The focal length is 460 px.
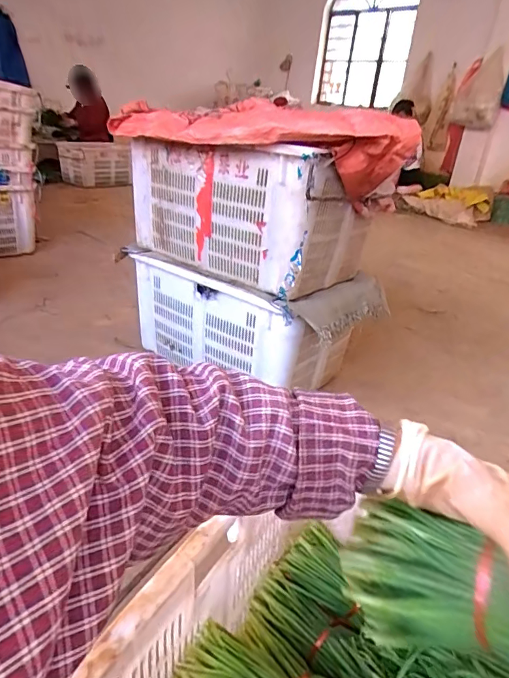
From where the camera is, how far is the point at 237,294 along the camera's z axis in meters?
1.21

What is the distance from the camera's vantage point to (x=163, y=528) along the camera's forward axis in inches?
11.77

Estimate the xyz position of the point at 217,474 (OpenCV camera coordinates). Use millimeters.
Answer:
(-26, 96, 321)

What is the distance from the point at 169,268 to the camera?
1293mm

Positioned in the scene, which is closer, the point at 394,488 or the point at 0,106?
the point at 394,488

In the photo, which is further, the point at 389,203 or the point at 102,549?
the point at 389,203

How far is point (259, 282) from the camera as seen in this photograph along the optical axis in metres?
1.16

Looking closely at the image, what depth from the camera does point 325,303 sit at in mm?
1171

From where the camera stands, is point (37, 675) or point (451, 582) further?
point (451, 582)

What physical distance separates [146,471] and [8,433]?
76 mm

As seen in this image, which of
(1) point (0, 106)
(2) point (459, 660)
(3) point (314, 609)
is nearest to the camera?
(2) point (459, 660)

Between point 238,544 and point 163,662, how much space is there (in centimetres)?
14.3

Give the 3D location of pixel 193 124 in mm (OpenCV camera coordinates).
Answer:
(-157, -552, 1174)

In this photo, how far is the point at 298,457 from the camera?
322 mm

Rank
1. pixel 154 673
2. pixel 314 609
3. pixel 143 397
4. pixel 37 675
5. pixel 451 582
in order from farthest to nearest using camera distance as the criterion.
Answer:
pixel 314 609 → pixel 154 673 → pixel 451 582 → pixel 143 397 → pixel 37 675

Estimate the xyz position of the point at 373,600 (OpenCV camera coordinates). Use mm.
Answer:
(92, 201, 351)

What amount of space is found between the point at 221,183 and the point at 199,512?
0.95 metres

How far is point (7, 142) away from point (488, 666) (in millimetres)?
2100

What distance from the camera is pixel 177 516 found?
29.6 cm

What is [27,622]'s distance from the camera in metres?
0.18

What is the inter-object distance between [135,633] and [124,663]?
2.4 centimetres

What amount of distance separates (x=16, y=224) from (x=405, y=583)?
216.3cm

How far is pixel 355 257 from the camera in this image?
1.36 meters
